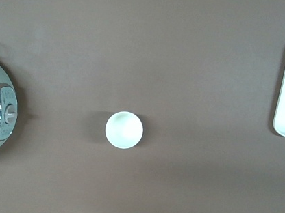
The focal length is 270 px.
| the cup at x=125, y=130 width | 0.078 m |
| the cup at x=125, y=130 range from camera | 0.560 m |
